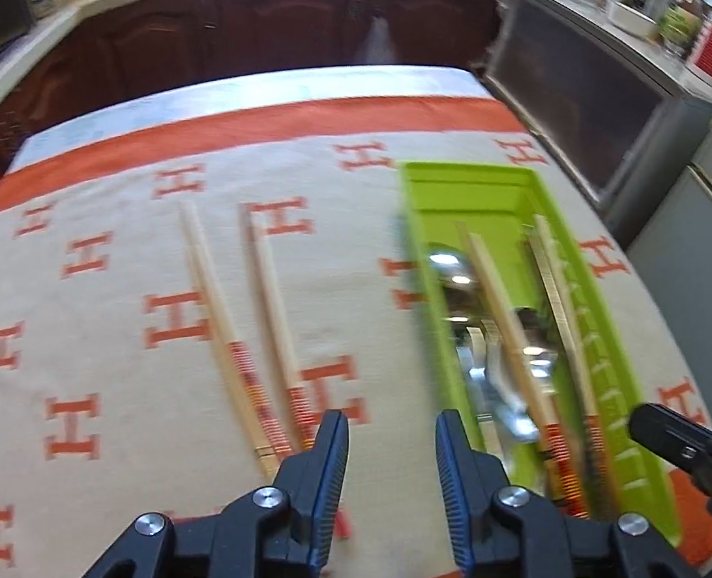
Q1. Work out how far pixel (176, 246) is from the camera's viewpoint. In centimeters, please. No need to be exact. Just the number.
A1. 29

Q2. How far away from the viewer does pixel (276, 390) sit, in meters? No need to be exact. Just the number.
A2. 0.23

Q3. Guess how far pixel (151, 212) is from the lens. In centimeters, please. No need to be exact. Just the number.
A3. 31

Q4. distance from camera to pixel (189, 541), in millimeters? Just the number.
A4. 63

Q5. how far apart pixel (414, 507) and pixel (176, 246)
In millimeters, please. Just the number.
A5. 250

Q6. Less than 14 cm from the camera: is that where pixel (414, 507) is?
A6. no

